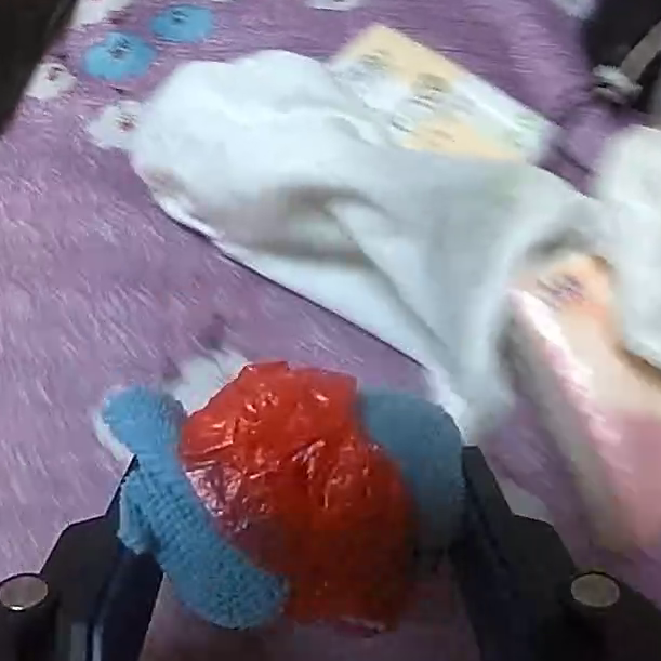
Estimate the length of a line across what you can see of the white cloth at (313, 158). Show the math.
Actual size: about 9.8 cm
Endpoints: (186, 65), (507, 302)
Apparent size = sqrt((507 - 186)^2 + (302 - 65)^2) = 399 px
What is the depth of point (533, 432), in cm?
16.4
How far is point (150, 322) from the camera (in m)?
0.163
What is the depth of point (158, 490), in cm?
8.9
